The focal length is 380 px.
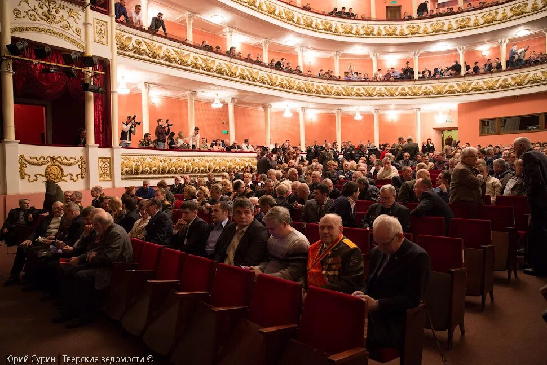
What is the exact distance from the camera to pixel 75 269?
3.88m

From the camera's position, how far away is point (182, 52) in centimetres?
1150

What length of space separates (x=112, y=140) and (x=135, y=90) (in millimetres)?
4775

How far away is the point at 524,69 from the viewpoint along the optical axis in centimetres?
1511

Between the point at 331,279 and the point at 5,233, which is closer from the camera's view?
the point at 331,279

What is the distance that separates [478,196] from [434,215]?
2.96ft

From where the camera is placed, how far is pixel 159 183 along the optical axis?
661cm

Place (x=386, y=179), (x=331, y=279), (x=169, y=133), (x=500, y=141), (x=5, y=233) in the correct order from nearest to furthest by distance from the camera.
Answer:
(x=331, y=279)
(x=5, y=233)
(x=386, y=179)
(x=169, y=133)
(x=500, y=141)

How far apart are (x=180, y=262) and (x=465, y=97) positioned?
16947mm

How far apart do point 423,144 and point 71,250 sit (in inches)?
594

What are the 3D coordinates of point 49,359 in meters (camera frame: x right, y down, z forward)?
(-1.73, 1.36, 2.92)

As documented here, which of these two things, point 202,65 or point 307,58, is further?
point 307,58

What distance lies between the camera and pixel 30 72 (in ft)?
24.8

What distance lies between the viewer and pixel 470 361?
2.56 meters

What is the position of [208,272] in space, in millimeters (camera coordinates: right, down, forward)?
(-514, 712, 2992)

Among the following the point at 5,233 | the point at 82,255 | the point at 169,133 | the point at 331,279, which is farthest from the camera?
the point at 169,133

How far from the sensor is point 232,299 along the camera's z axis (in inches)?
106

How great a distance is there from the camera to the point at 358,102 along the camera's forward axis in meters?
17.7

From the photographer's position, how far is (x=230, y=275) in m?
2.78

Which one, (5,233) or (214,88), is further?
(214,88)

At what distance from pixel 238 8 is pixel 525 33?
39.5 ft

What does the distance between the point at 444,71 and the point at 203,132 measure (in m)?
11.4

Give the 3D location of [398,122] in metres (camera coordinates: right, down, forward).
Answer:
(6.56, -3.17, 19.92)
